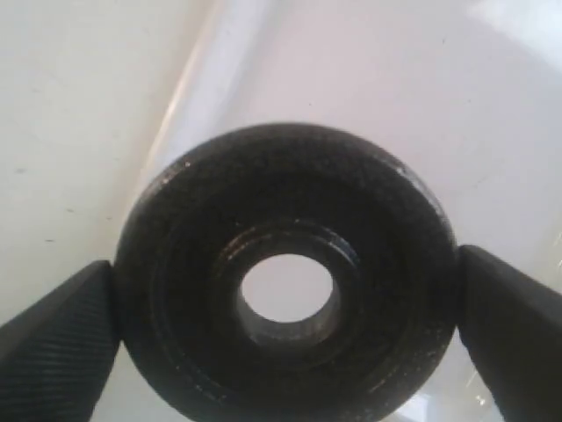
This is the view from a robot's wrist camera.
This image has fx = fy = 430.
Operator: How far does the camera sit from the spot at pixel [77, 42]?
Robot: 18.9 centimeters
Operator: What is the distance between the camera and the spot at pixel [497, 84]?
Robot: 19.8 centimeters
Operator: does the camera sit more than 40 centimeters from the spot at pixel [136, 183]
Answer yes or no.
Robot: no
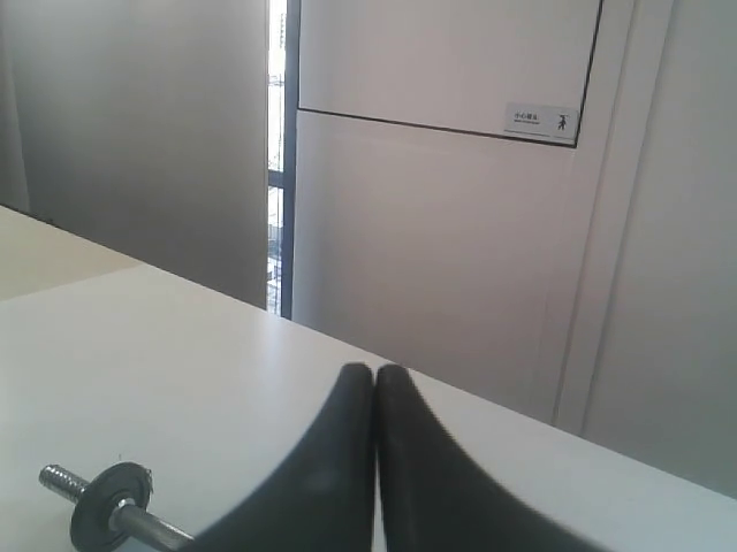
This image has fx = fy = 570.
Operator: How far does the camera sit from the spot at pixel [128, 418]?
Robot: 80.4 centimeters
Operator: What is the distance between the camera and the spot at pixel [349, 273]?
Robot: 148.2 centimeters
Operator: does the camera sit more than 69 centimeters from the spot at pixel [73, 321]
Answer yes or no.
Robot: yes
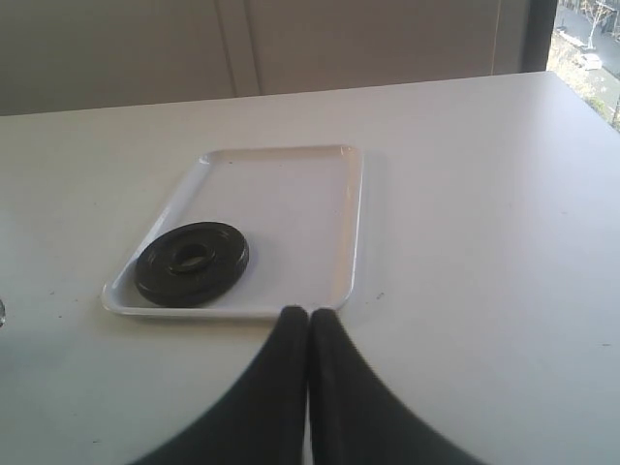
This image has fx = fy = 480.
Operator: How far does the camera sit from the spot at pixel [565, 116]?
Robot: 53.2 centimeters
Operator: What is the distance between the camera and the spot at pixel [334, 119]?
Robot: 61.3 centimeters
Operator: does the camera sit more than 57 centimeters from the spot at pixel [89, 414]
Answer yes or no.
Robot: no
